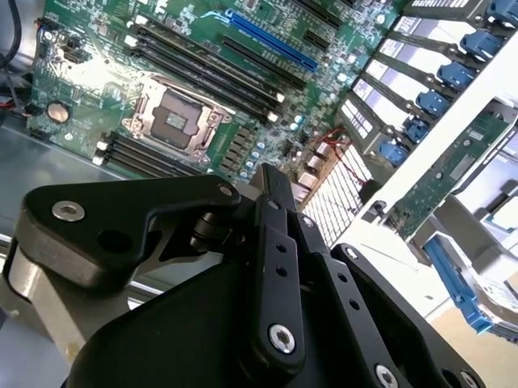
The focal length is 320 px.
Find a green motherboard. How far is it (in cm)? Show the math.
Position in the image: (117, 56)
Edge pixels: (32, 90), (347, 90)
Size in pixels = 347 - 32 = 315 px
Actual size ≈ 32.2 cm
Distance = focal length × actual size / size in pixels = 320 × 32.2 / 315 = 32.7 cm
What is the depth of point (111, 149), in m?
0.352
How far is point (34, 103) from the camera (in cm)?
33.1
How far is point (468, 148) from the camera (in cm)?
31.3
